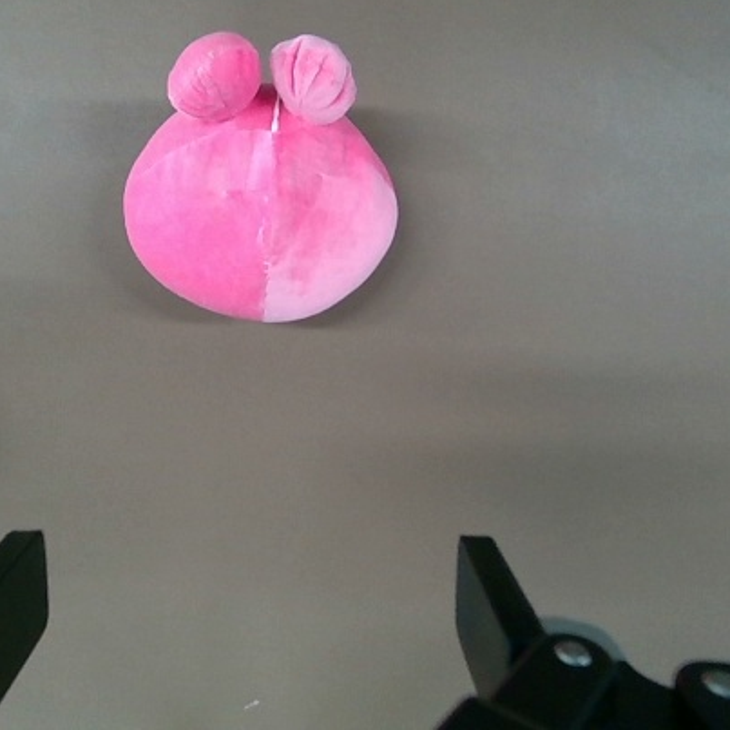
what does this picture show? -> it shows a pink stuffed toy lying on a plain greyish surface, with parts of a black gripper at the bottom edge.
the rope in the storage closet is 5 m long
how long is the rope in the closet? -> 5 m
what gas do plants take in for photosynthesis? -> carbon dioxide
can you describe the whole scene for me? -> a round pink plush toy with two small ball-shaped bumps on top sits on a plain grey-brown surface. black gripper fingers poke in at the bottom left and bottom right, and the rest of the surface is mostly empty.
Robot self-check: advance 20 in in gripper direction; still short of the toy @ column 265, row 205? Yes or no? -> No.
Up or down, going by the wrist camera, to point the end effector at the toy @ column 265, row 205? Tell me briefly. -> Up, toward the toy @ column 265, row 205.
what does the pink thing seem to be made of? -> soft plush fabric
